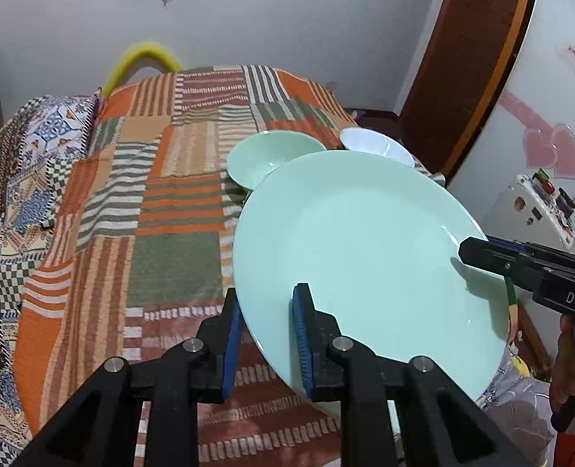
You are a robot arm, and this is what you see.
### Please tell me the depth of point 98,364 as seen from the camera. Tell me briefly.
In camera coordinates, point 98,364 has a depth of 0.181 m.

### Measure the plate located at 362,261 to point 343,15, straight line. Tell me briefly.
The plate located at 362,261 and point 343,15 are 1.867 m apart.

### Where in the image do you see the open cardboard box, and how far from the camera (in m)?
This image doesn't seem to have an open cardboard box in it.

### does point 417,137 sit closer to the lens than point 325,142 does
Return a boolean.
False

